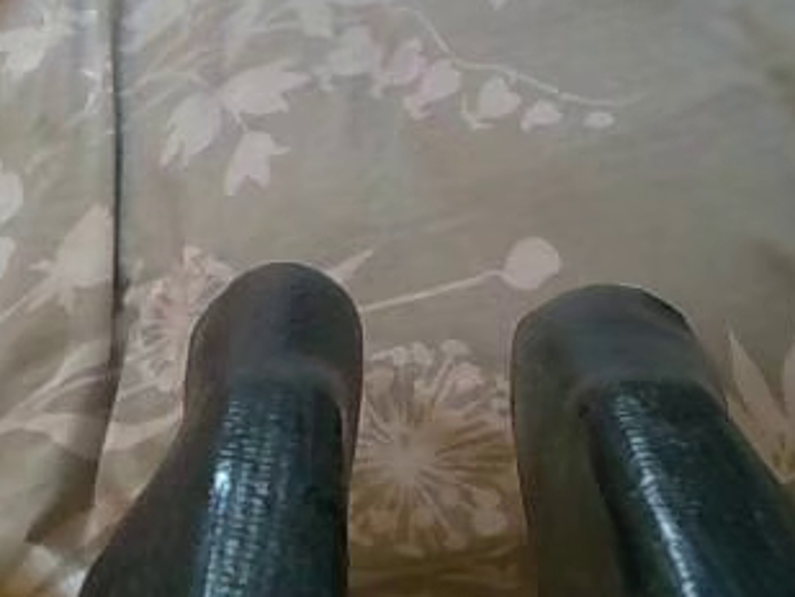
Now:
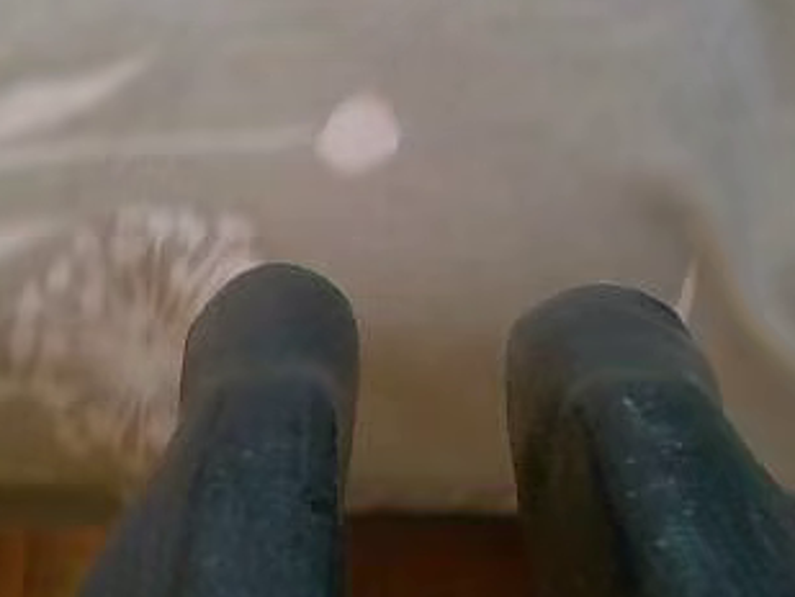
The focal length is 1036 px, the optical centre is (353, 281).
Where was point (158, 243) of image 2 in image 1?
[401, 371]
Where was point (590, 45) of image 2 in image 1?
[681, 167]
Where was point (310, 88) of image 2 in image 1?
[489, 242]
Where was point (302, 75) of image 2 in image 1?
[482, 235]
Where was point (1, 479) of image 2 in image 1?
hidden
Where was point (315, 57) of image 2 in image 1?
[489, 221]
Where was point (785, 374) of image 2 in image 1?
out of view
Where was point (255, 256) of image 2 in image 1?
[472, 363]
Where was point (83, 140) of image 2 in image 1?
hidden
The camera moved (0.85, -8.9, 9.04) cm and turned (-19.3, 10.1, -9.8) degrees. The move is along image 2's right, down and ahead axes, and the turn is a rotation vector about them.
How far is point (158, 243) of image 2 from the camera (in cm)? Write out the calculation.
Same point in image 1: (401, 371)
Lens distortion: small
With the camera's turn undone = (401, 371) rotated by (19.3, -10.1, 9.8) degrees = (230, 7)
Parallax in y = 7 - 243 = -236 px
Pixels from centre = 7 - 281 = -274 px
Depth = (focal length * move down - pixels from centre * move ahead) / parallax = (1036 * (-8.9) - (-274) * 9.04) / (-236) = (-9220.4 - (-2476.96)) / (-236) = -6743.44 / (-236) = 28.6 cm
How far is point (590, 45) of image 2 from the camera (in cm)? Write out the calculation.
Same point in image 1: (681, 167)
Lens distortion: small
With the camera's turn undone = (681, 167) rotated by (19.3, -10.1, 9.8) degrees = (554, -153)
Parallax in y = -153 - 45 = -198 px
Pixels from centre = -153 - 281 = -434 px
Depth = (focal length * move down - pixels from centre * move ahead) / parallax = (1036 * (-8.9) - (-434) * 9.04) / (-198) = (-9220.4 - (-3923.36)) / (-198) = -5297.04 / (-198) = 26.8 cm
